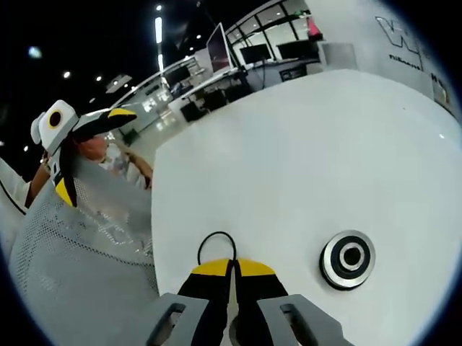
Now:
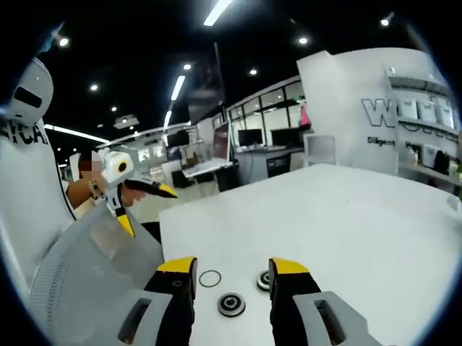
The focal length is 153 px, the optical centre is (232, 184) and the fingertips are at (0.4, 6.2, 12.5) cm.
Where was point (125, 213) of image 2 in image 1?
[65, 176]
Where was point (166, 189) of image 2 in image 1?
[119, 112]
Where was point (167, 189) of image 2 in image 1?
[121, 113]
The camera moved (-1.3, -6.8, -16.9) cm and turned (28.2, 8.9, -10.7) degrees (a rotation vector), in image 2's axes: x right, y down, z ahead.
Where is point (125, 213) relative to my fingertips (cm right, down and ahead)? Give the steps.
Match in image 1: (65, 176)
Lens distortion: too large to triangulate
Depth by eye: about 24.0 cm
Right of the camera: about -20.9 cm
Down from the camera: about 5.5 cm
From the fingertips = (right, down, depth) - fingertips = (-20.9, 5.5, 24.0) - (0.4, 6.2, 12.5) = (-21.3, -0.7, 11.5) cm
Between the fingers? no
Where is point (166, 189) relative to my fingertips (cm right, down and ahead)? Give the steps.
Match in image 1: (119, 112)
Lens distortion: too large to triangulate
Depth by eye: about 33.2 cm
Right of the camera: about -15.5 cm
Down from the camera: about 1.1 cm
From the fingertips = (right, down, depth) - fingertips = (-15.5, 1.1, 33.2) - (0.4, 6.2, 12.5) = (-15.9, -5.1, 20.7) cm
Between the fingers? no
